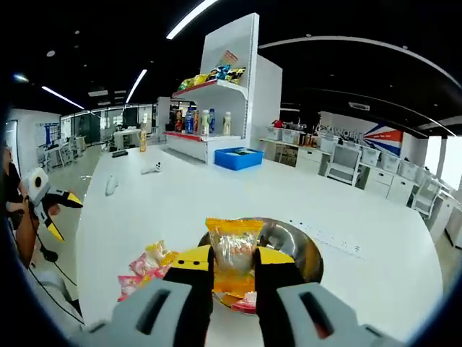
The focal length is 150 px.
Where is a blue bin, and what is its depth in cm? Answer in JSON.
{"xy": [227, 160], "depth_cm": 88.6}
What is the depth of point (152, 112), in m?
5.798
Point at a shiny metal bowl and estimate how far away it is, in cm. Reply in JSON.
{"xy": [279, 236], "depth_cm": 26.0}
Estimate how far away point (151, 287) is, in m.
0.046
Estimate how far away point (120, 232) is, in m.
0.300
